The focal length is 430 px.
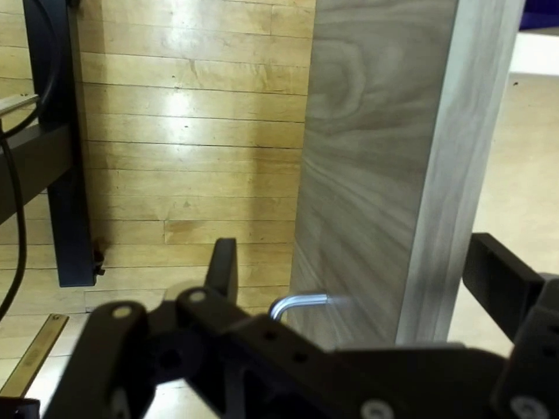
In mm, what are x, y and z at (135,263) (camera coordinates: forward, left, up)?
(1024, 347, -132)

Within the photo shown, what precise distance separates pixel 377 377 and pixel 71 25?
903 mm

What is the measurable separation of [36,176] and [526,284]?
66.6 cm

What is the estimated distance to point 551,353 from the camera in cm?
8.6

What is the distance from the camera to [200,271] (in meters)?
1.071

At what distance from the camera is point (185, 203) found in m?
1.007

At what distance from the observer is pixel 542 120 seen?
251mm

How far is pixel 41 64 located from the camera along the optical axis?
0.783 metres

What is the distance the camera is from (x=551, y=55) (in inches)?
5.81

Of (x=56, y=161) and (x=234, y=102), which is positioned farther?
(x=234, y=102)

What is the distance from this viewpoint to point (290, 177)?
3.406 feet

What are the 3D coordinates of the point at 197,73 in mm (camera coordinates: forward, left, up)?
(919, 178, 295)

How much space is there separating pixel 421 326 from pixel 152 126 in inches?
34.60

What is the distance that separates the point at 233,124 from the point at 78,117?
32.3cm

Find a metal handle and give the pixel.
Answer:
(302, 300)

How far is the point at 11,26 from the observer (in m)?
0.796

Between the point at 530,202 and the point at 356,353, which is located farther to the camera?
the point at 530,202

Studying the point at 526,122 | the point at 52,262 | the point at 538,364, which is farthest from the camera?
the point at 52,262
